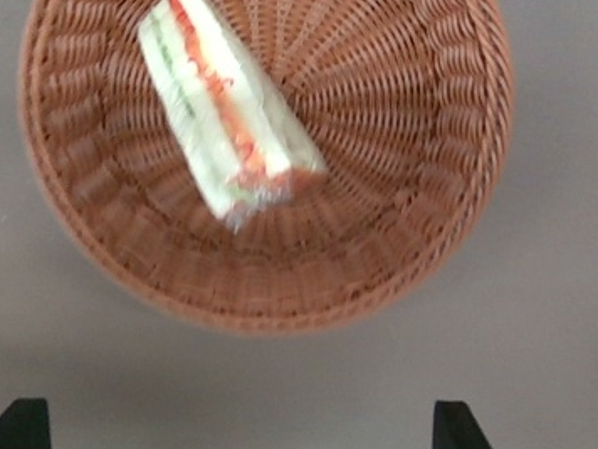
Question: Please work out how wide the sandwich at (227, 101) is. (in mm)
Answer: 59 millimeters.

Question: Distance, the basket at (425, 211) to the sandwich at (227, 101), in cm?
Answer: 16.0 centimeters.

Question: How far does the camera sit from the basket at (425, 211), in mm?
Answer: 427 millimeters.

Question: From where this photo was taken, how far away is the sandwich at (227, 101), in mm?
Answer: 340 millimeters.

